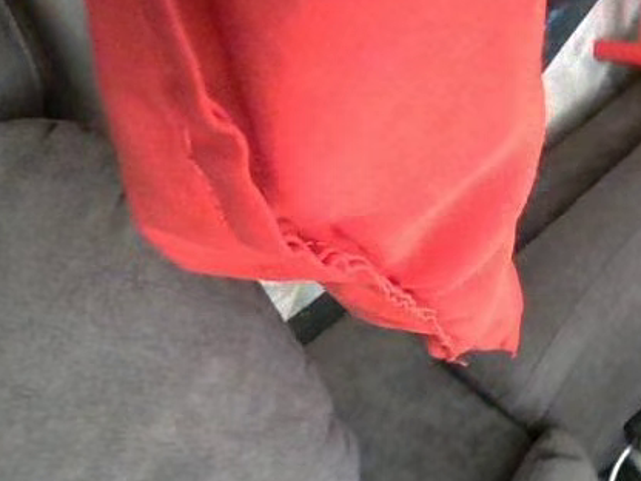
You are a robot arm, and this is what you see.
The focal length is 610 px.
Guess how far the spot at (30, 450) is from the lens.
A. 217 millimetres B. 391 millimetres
A. 217 millimetres
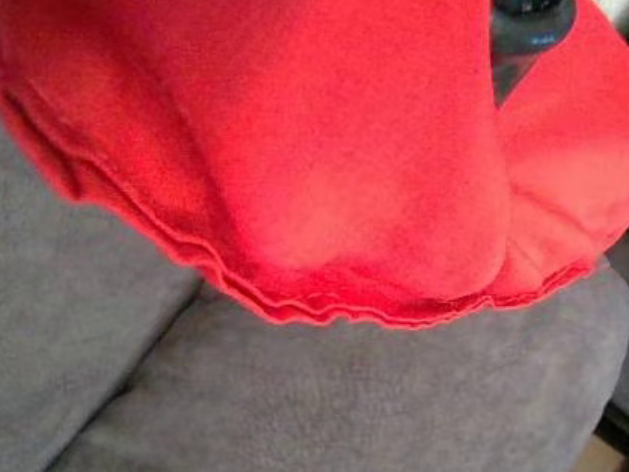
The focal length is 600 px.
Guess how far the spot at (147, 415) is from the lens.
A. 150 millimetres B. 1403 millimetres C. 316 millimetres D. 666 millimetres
C. 316 millimetres
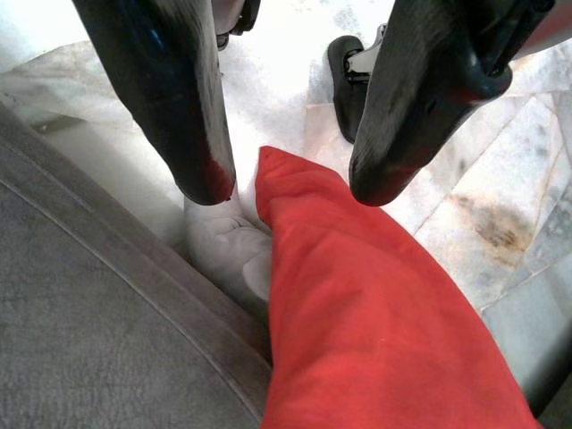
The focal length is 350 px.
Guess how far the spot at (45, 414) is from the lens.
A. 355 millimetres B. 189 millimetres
B. 189 millimetres
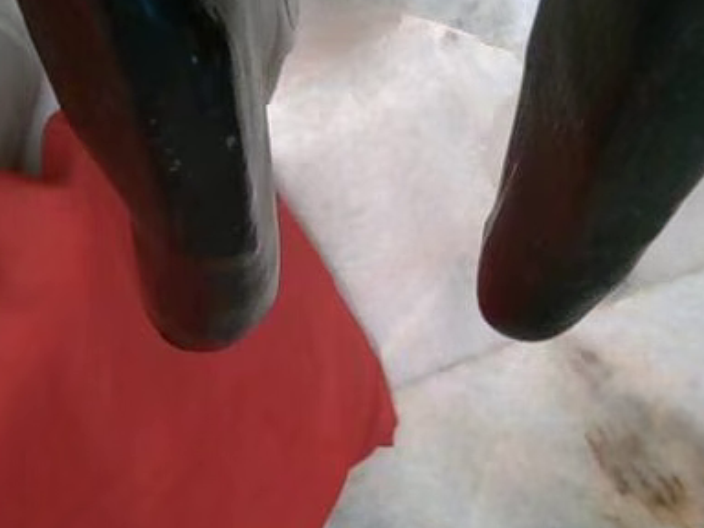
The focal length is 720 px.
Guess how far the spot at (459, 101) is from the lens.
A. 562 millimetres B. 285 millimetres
A. 562 millimetres
